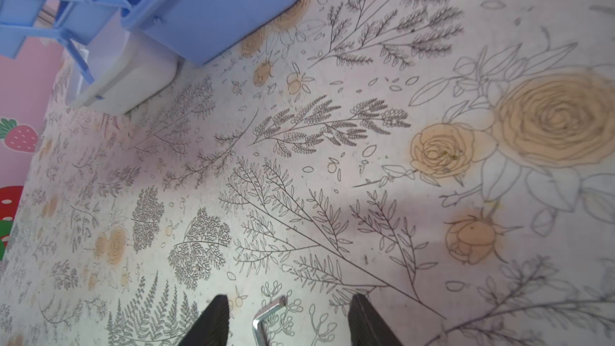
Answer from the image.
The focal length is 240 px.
How far would the fingers have to move in a straight line to touch the loose hex key at (260, 339)? Roughly is fine. Write numbers in words.
Answer: Seven centimetres
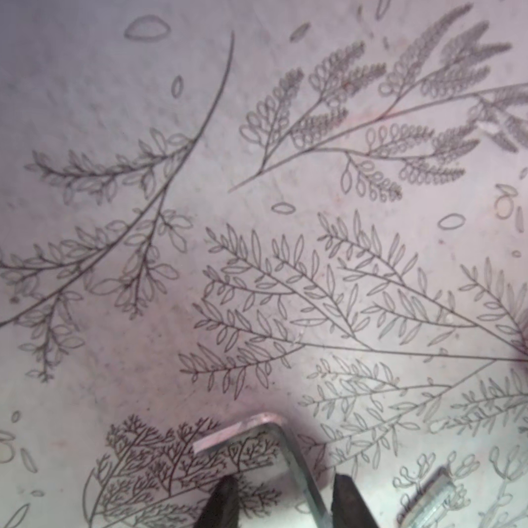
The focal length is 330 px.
How far would the fingers have to move in a straight line to touch the hex key at (237, 432)? Roughly is fine. Write numbers in words.
Answer: Two centimetres
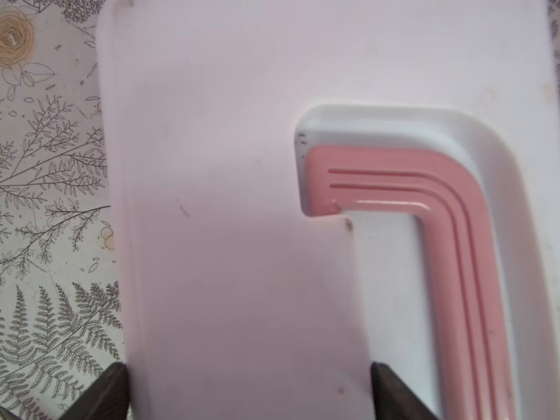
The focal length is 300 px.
How far would the fingers have to move in a straight line to touch the white lid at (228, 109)? Roughly is fine. Write numbers in words.
Answer: Eight centimetres
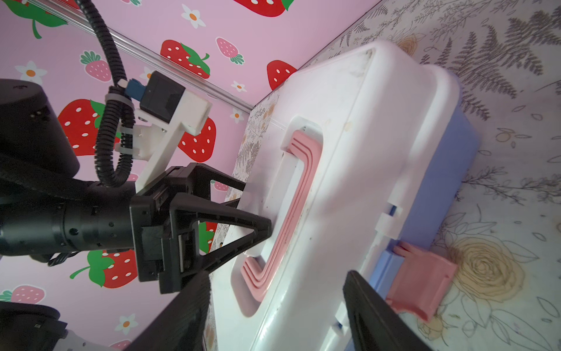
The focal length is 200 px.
How far would the fingers have to move in a straight line to touch the pink latch at (421, 282)? Roughly is fine. Write numbers in words.
Answer: Thirteen centimetres
